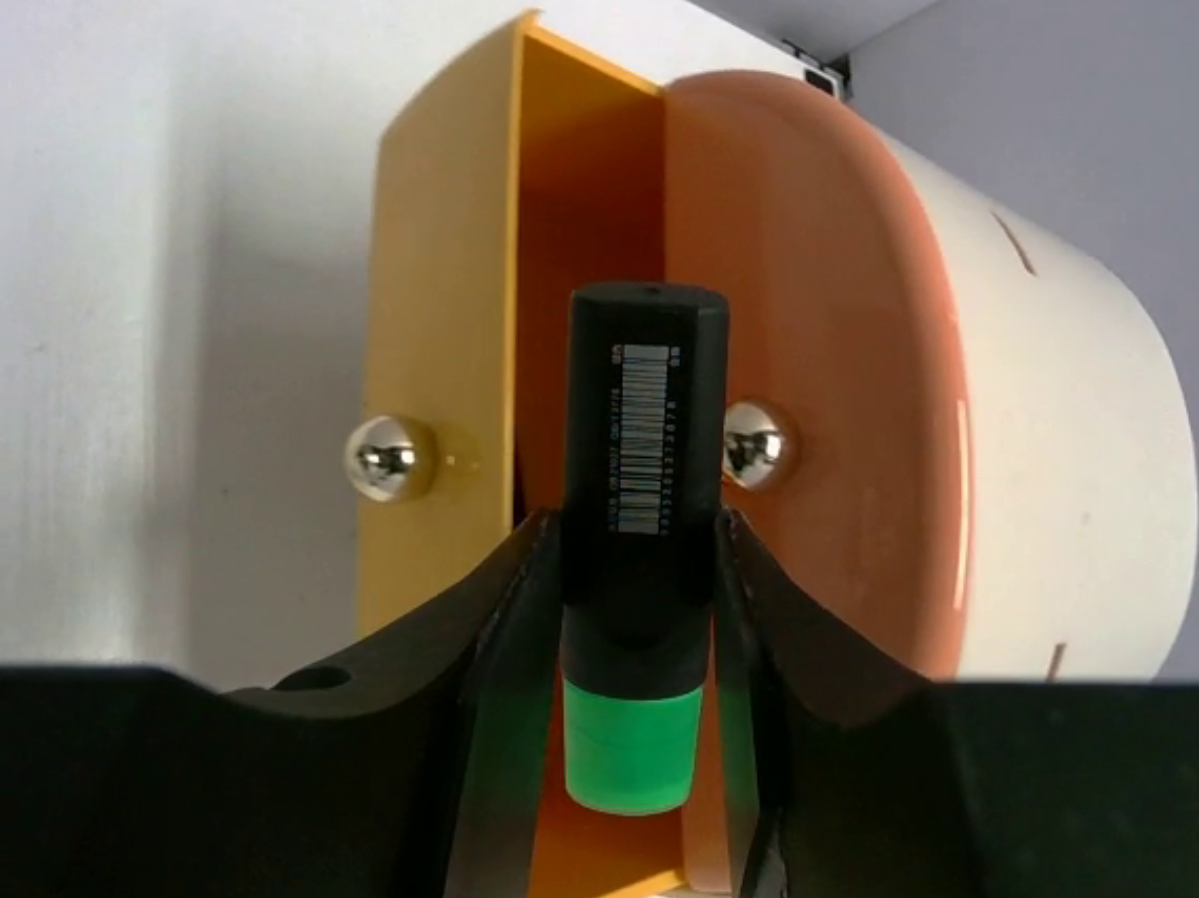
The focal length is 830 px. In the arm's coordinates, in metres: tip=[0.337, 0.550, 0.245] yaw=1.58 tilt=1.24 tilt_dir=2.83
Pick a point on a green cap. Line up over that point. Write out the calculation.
Green cap: at (630, 749)
Where the gripper would land: (434, 553)
Offset right in the image ≈ 0.000 m
Offset up in the image ≈ -0.037 m
Image right, in the arm's axes = (cos(yaw), sin(yaw)) = (cos(1.58), sin(1.58)) = (-0.009, 1.000)
Image up, in the arm's axes = (-sin(yaw), cos(yaw)) = (-1.000, -0.009)
Move = offset right × image right + offset up × image up = 0.000 × (-0.009, 1.000) + (-0.037) × (-1.000, -0.009) = (0.037, 0.000) m
New position = tip + move = (0.337, 0.550) + (0.037, 0.000) = (0.374, 0.550) m
Distance to move = √(0.037² + 0.000²) = 0.037 m
Lined up to begin with (within 0.02 m)? 0.037 ≥ 0.02, so no
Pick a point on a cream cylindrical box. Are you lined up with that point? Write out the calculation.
Cream cylindrical box: at (1084, 449)
Where the gripper would land: (434, 553)
Offset right in the image ≈ 0.116 m
Offset up in the image ≈ 0.027 m
Image right, in the arm's axes = (cos(yaw), sin(yaw)) = (cos(1.58), sin(1.58)) = (-0.009, 1.000)
Image up, in the arm's axes = (-sin(yaw), cos(yaw)) = (-1.000, -0.009)
Move = offset right × image right + offset up × image up = 0.116 × (-0.009, 1.000) + 0.027 × (-1.000, -0.009) = (-0.028, 0.116) m
New position = tip + move = (0.337, 0.550) + (-0.028, 0.116) = (0.309, 0.666) m
Distance to move = √((-0.028)² + 0.116²) = 0.119 m
Lined up (within 0.02 m)? 0.119 ≥ 0.02, so no
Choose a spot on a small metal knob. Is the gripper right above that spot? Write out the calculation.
Small metal knob: at (394, 459)
Where the gripper would land: (434, 553)
Offset right in the image ≈ -0.014 m
Offset up in the image ≈ 0.022 m
Image right, in the arm's axes = (cos(yaw), sin(yaw)) = (cos(1.58), sin(1.58)) = (-0.009, 1.000)
Image up, in the arm's axes = (-sin(yaw), cos(yaw)) = (-1.000, -0.009)
Move = offset right × image right + offset up × image up = -0.014 × (-0.009, 1.000) + 0.022 × (-1.000, -0.009) = (-0.022, -0.014) m
New position = tip + move = (0.337, 0.550) + (-0.022, -0.014) = (0.315, 0.536) m
Distance to move = √((-0.022)² + (-0.014)²) = 0.026 m
Lined up (within 0.02 m)? 0.026 ≥ 0.02, so no
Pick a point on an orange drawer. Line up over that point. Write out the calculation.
Orange drawer: at (831, 322)
Where the gripper would land: (434, 553)
Offset right in the image ≈ 0.044 m
Offset up in the image ≈ 0.049 m
Image right, in the arm's axes = (cos(yaw), sin(yaw)) = (cos(1.58), sin(1.58)) = (-0.009, 1.000)
Image up, in the arm's axes = (-sin(yaw), cos(yaw)) = (-1.000, -0.009)
Move = offset right × image right + offset up × image up = 0.044 × (-0.009, 1.000) + 0.049 × (-1.000, -0.009) = (-0.049, 0.044) m
New position = tip + move = (0.337, 0.550) + (-0.049, 0.044) = (0.288, 0.594) m
Distance to move = √((-0.049)² + 0.044²) = 0.066 m
Lined up to begin with (within 0.02 m)? 0.066 ≥ 0.02, so no
